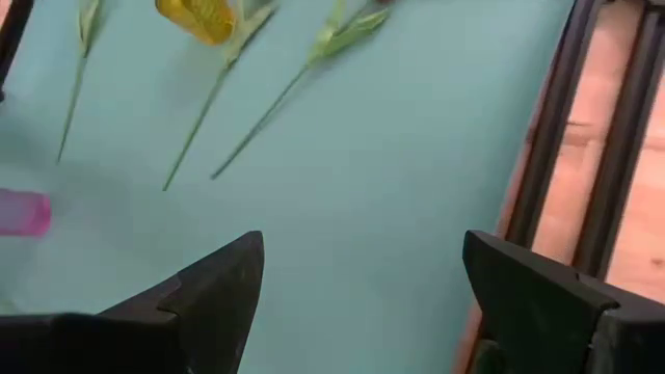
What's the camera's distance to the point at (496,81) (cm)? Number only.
33.5
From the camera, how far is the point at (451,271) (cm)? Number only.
31.9
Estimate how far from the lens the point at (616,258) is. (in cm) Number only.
27.3
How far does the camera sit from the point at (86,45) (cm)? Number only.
56.2
